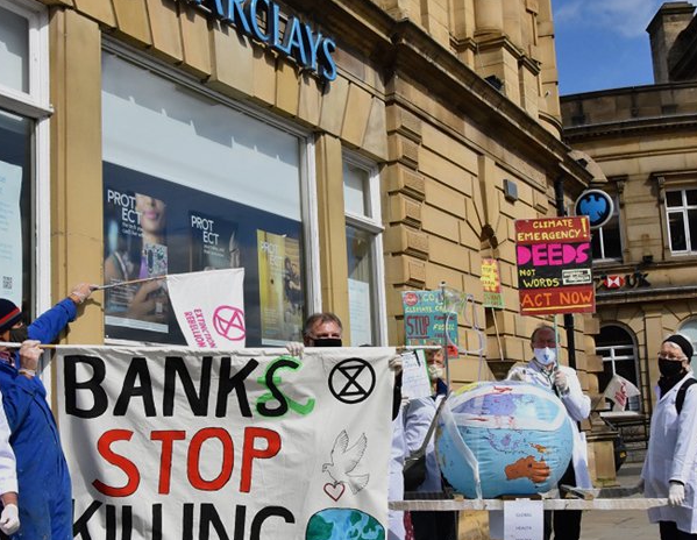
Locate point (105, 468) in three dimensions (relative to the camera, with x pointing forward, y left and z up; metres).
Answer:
(6.03, 1.45, -1.18)

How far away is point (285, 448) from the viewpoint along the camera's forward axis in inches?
232

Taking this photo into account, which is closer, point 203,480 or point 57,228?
point 203,480

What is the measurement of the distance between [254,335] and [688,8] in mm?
39825

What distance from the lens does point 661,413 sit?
741 centimetres

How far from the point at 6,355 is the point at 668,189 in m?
33.3

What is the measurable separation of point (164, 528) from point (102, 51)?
3.96 meters

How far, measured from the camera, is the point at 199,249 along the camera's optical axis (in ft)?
29.3

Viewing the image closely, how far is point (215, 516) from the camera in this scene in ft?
19.3

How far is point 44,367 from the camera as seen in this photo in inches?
272

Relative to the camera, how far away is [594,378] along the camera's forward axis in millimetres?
21391

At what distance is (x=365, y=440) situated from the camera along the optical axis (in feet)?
19.1

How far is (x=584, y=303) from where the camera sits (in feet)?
46.6

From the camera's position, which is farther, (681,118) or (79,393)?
(681,118)

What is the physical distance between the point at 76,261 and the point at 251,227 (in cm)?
287

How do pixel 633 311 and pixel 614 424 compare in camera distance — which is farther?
pixel 633 311

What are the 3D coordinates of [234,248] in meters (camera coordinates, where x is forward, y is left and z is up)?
(9.48, 1.06, 0.20)

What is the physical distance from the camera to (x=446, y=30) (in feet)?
49.0

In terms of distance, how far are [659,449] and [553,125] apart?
532 inches

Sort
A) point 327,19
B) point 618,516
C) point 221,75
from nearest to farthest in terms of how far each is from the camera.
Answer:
point 221,75, point 327,19, point 618,516

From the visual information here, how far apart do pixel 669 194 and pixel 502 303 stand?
22554 millimetres

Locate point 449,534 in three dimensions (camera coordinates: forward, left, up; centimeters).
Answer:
(877, -87, -227)

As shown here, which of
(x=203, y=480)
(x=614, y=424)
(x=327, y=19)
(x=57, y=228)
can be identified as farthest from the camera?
(x=614, y=424)
